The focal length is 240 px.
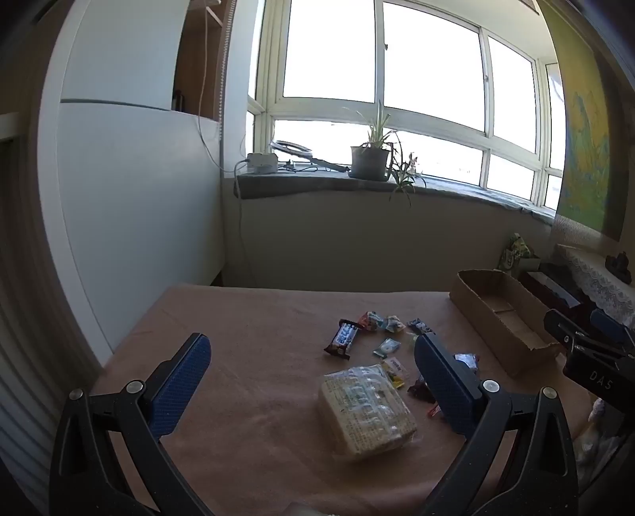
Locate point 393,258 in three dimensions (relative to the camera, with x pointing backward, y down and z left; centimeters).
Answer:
(-87.6, -1.7, -29.7)

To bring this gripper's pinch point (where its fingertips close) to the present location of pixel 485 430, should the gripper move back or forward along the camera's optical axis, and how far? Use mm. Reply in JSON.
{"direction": "back", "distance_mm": 88}

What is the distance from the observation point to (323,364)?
31.9 centimetres

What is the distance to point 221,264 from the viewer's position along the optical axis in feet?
2.762

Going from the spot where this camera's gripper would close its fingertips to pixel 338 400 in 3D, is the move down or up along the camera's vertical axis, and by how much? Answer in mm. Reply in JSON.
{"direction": "down", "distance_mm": 109}

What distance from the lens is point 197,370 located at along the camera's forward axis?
87 millimetres

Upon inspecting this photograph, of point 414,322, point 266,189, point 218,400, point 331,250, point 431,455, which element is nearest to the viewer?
point 431,455

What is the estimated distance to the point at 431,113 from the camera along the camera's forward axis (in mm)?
1300

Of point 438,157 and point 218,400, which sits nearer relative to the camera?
point 218,400

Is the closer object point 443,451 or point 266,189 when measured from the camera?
point 443,451

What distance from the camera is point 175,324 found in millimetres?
366

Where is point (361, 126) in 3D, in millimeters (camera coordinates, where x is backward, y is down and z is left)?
(-1351, -870, -308)

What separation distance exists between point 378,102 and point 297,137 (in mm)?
580

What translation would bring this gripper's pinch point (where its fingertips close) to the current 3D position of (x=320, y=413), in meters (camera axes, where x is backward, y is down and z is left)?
(-0.113, 0.137, -0.009)

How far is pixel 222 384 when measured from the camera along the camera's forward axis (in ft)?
0.888

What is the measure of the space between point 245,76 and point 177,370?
1.112m

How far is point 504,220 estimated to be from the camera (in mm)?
803

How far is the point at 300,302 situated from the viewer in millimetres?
454

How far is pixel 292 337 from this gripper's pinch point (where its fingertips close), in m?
0.250

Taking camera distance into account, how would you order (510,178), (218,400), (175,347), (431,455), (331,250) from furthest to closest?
(510,178) → (331,250) → (175,347) → (218,400) → (431,455)

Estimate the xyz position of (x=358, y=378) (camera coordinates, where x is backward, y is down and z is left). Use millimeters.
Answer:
(-251, 130, -51)

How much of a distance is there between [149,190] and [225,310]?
0.281m

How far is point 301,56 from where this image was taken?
1151 millimetres

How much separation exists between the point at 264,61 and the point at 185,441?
1.728 m

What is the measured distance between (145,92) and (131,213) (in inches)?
9.29

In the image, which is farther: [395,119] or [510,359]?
[395,119]

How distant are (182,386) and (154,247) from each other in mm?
453
